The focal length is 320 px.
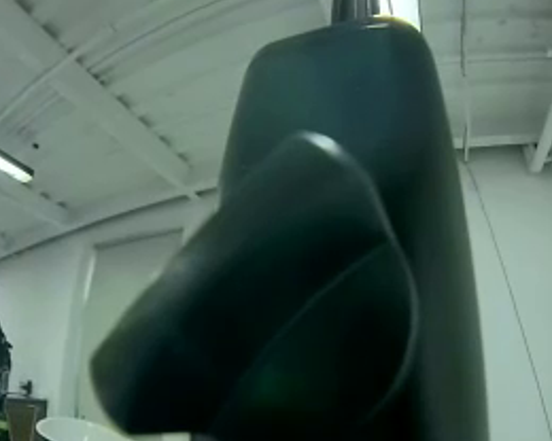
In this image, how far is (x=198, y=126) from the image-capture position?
7.807 feet

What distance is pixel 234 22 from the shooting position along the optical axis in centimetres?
165.3

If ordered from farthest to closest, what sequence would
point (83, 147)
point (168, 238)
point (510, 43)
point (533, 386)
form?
point (168, 238), point (83, 147), point (510, 43), point (533, 386)

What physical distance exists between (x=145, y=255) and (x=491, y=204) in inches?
116.30

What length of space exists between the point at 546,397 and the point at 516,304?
0.559 m

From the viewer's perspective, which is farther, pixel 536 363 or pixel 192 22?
pixel 192 22

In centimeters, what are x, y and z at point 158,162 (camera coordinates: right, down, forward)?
(-88.5, -44.7, 251.2)

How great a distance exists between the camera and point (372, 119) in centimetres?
6.1

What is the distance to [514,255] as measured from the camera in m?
1.552

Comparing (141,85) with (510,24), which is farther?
(141,85)

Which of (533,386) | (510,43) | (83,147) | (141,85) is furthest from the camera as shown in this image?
(83,147)

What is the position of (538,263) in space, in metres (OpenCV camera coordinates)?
(1.505, 0.192, 1.458)

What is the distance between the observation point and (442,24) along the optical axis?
144.2 centimetres

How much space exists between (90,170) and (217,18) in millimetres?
1895

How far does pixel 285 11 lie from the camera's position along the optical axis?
157.2 centimetres

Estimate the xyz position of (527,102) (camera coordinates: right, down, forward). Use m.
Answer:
(1.545, -0.858, 1.675)

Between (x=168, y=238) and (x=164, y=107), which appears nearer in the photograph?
(x=164, y=107)

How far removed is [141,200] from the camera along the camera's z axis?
2.990 m

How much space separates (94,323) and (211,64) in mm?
2621

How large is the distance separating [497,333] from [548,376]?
377 millimetres

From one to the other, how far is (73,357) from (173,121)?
2458 mm

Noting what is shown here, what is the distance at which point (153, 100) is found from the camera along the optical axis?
2185 mm

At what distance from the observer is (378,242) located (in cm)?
5.1
